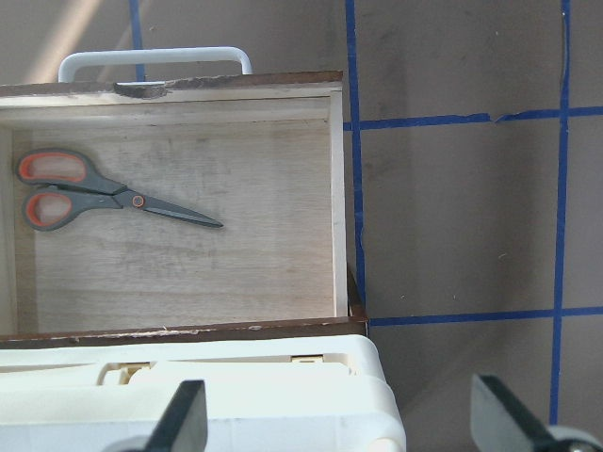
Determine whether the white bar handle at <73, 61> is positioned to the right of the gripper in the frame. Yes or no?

no

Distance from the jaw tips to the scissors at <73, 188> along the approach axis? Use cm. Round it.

24 cm from the fingertips.

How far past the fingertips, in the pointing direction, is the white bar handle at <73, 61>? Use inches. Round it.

The white bar handle at <73, 61>: 9 in.

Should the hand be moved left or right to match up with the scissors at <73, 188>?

Pretty sure it's left.

